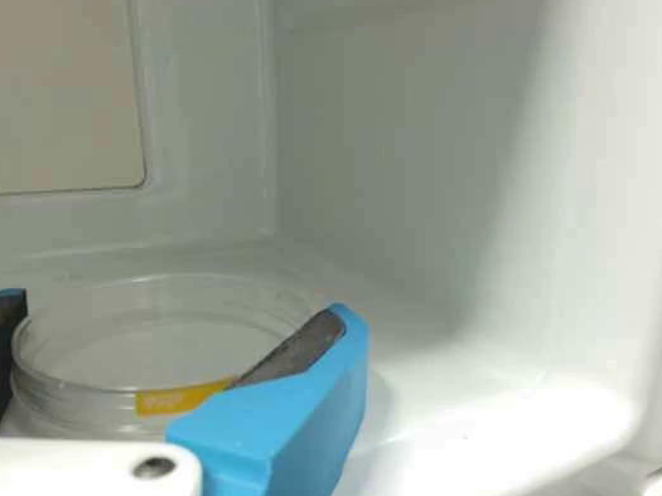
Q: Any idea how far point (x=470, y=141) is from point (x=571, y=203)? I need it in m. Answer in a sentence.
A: I get 0.048 meters.
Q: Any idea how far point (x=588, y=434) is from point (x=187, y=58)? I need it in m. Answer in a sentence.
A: I get 0.262 meters.
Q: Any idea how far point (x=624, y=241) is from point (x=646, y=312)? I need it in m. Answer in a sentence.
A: I get 0.021 meters.
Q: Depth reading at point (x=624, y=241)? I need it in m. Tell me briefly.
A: Approximately 0.159 meters.
